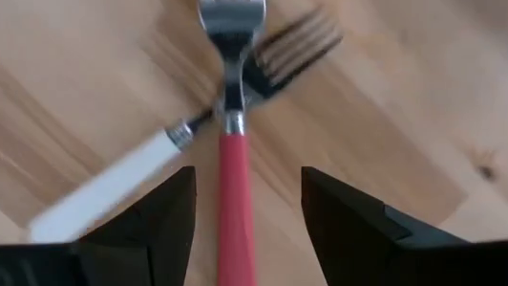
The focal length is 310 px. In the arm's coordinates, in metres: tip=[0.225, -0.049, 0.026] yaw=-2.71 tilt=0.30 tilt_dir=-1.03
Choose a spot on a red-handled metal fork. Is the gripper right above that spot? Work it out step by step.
Red-handled metal fork: at (234, 143)
Going straight down, the gripper lands at: (247, 160)
Offset right in the picture ≈ -0.006 m
Offset up in the picture ≈ 0.008 m
Picture right, in the arm's axes = (cos(yaw), sin(yaw)) = (cos(-2.71), sin(-2.71)) = (-0.908, -0.418)
Picture up, in the arm's axes = (-sin(yaw), cos(yaw)) = (0.418, -0.908)
Move = offset right × picture right + offset up × picture up = -0.006 × (-0.908, -0.418) + 0.008 × (0.418, -0.908) = (0.009, -0.005) m
Target = tip + move = (0.225, -0.049) + (0.009, -0.005) = (0.234, -0.054) m
Length of the move = √(0.009² + (-0.005)²) = 0.010 m
Lined up (within 0.02 m)? 0.010 < 0.02, so yes
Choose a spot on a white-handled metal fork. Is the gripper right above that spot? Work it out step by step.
White-handled metal fork: at (136, 167)
Going straight down, the gripper lands at: (247, 160)
Offset right in the picture ≈ -0.051 m
Offset up in the picture ≈ -0.003 m
Picture right, in the arm's axes = (cos(yaw), sin(yaw)) = (cos(-2.71), sin(-2.71)) = (-0.908, -0.418)
Picture up, in the arm's axes = (-sin(yaw), cos(yaw)) = (0.418, -0.908)
Move = offset right × picture right + offset up × picture up = -0.051 × (-0.908, -0.418) + (-0.003) × (0.418, -0.908) = (0.045, 0.024) m
Target = tip + move = (0.225, -0.049) + (0.045, 0.024) = (0.270, -0.025) m
Length of the move = √(0.045² + 0.024²) = 0.051 m
Lined up (within 0.02 m)? 0.051 ≥ 0.02, so no
